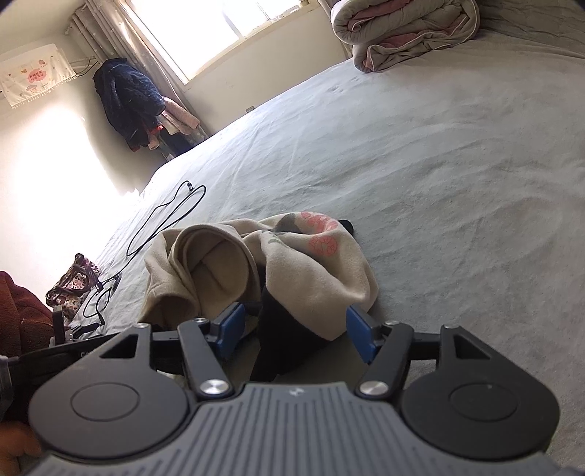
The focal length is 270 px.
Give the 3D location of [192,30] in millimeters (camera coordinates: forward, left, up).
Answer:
(1776, 926, 1930)

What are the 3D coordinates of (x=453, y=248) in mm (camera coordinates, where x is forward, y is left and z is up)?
(201, -134, -4)

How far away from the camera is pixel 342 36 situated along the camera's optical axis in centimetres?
63.5

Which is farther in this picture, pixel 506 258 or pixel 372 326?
pixel 506 258

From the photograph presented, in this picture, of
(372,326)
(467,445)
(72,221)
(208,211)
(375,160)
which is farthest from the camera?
(72,221)

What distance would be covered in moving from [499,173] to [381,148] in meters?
0.184

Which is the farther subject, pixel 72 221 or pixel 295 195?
pixel 72 221

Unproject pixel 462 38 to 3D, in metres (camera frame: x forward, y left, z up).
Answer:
(0.511, -0.497, 0.604)

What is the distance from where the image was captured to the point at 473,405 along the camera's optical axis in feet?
0.141

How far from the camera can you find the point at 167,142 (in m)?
2.238

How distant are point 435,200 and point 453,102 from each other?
240mm

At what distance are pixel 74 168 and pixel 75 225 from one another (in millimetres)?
481

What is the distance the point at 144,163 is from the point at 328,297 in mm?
2634

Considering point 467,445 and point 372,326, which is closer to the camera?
point 467,445

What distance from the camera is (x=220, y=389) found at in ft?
0.184

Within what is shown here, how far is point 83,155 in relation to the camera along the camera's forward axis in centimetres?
162.8

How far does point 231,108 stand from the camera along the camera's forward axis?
2.227 m

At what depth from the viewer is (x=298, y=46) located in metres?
1.816

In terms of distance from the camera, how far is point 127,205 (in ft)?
6.478

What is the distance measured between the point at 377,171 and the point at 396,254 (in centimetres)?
14.4

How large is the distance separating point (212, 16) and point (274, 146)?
85.05 inches

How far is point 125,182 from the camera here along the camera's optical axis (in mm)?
1994

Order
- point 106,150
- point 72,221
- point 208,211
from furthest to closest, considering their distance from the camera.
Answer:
point 106,150
point 72,221
point 208,211
